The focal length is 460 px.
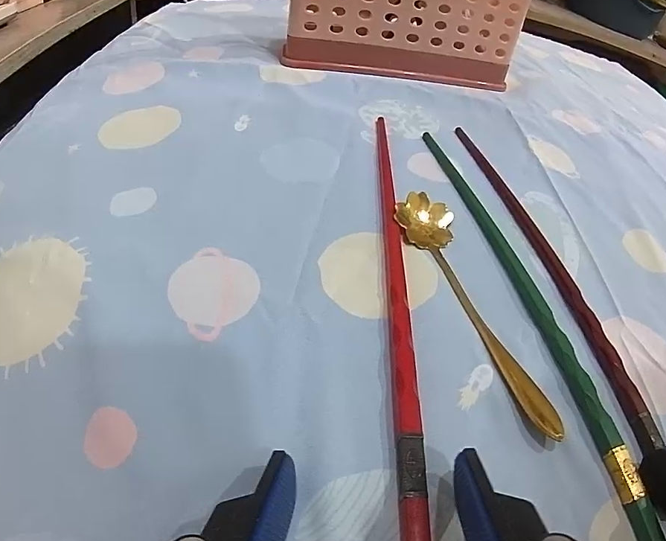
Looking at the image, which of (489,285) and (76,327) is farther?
(489,285)

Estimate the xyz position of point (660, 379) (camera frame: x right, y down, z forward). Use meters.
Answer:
(0.134, 0.040, 0.149)

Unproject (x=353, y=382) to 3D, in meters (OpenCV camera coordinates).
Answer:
(0.006, 0.036, 0.142)

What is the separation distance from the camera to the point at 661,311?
17.7 cm

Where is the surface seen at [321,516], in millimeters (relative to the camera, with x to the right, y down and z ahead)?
(-4, 66, 111)

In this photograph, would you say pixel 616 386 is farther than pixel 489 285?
No

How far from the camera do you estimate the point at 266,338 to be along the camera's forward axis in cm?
15.3

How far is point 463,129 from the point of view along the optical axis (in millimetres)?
274

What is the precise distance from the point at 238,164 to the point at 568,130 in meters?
0.24

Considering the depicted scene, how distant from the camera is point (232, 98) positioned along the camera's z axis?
0.922 ft

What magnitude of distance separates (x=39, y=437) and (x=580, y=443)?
18.0cm

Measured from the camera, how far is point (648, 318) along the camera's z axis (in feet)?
0.57

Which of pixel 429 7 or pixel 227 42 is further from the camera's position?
pixel 227 42

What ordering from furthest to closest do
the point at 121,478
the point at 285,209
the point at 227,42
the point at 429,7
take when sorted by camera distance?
the point at 227,42
the point at 429,7
the point at 285,209
the point at 121,478

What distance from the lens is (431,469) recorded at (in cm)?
12.2

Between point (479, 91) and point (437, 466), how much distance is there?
11.59 inches

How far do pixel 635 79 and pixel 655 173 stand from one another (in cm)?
36.4

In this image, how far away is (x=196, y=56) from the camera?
0.34 m

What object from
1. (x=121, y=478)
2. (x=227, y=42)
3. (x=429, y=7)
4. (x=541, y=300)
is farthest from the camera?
(x=227, y=42)

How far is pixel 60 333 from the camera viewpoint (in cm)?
14.8

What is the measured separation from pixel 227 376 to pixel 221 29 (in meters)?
0.38

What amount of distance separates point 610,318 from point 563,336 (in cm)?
3.5

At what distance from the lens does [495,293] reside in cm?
17.6
